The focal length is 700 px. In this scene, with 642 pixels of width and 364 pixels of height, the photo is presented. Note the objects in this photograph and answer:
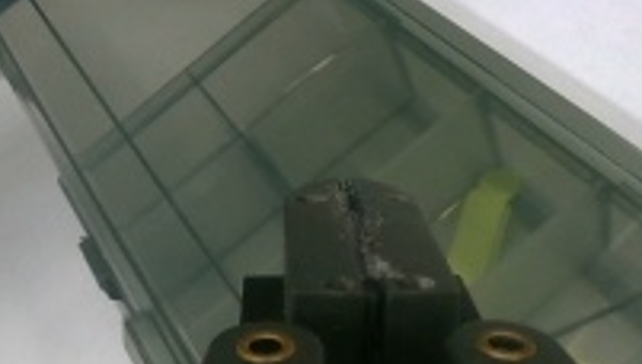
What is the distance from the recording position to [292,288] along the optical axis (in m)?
0.086

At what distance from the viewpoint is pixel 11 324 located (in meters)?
0.290

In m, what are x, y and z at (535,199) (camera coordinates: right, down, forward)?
(0.068, 0.006, 0.225)

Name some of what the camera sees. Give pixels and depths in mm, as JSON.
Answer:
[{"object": "lid", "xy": [257, 78], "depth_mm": 282}]

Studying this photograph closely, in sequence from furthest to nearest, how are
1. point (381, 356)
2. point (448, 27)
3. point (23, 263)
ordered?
1. point (23, 263)
2. point (448, 27)
3. point (381, 356)

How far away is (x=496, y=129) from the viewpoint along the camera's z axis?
0.239 metres

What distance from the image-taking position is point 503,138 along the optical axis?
23.6 cm

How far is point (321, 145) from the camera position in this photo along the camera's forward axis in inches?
10.69

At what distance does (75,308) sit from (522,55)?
0.671ft

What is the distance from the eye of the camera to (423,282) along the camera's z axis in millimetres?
85

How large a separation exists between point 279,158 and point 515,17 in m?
0.109

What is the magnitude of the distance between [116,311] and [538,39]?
0.195 metres

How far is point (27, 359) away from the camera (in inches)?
10.87

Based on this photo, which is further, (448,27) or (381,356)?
(448,27)

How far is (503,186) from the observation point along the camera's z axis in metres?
0.232

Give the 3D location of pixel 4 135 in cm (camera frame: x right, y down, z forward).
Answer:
(-16.6, -2.4, 36.2)

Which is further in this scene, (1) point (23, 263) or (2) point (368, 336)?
(1) point (23, 263)

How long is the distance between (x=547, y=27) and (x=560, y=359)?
0.223 meters
